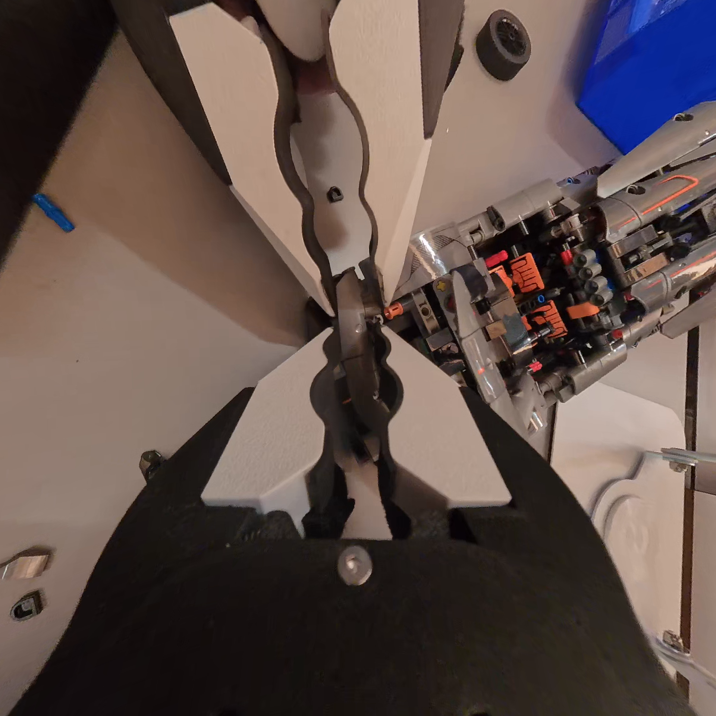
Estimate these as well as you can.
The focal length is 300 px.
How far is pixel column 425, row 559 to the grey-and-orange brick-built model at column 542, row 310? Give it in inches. Roughly 6.9 in in a straight line.
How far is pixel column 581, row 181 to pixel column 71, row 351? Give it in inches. Roughly 11.5 in in a straight line.
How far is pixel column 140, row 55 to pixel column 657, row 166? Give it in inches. Roughly 9.8 in in a straight line.
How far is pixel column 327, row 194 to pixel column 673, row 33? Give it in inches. Roughly 10.7 in in a straight line.
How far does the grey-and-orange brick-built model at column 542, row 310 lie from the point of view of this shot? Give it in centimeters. I'd estimate 17.9 cm.
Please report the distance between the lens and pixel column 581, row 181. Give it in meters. 0.188 m or so.
